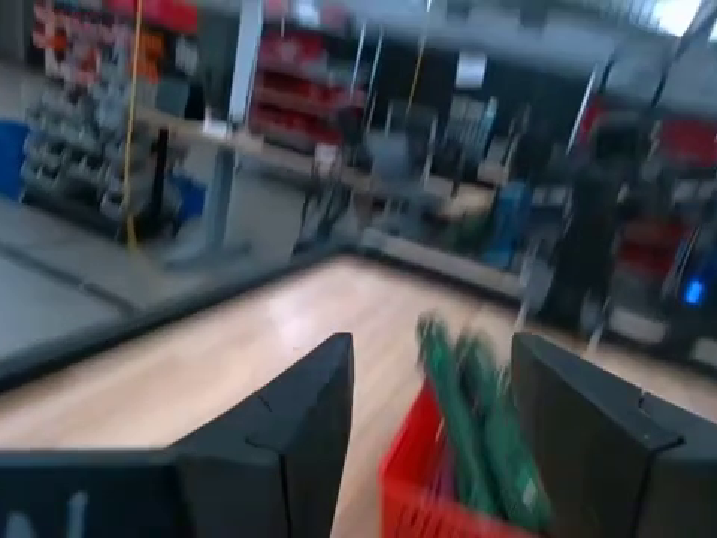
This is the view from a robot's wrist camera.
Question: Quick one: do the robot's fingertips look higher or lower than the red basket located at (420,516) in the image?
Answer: higher

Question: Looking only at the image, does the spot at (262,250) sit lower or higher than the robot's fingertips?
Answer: higher

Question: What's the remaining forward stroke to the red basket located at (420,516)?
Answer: 106 millimetres

